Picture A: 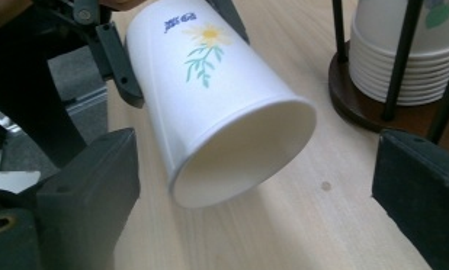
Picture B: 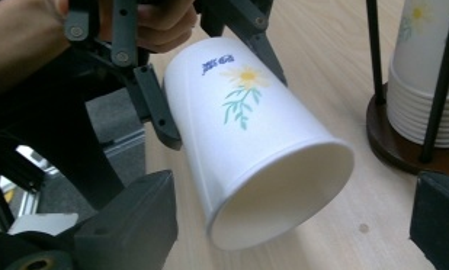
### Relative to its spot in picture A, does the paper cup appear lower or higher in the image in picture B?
lower

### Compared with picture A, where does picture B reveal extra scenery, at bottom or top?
top

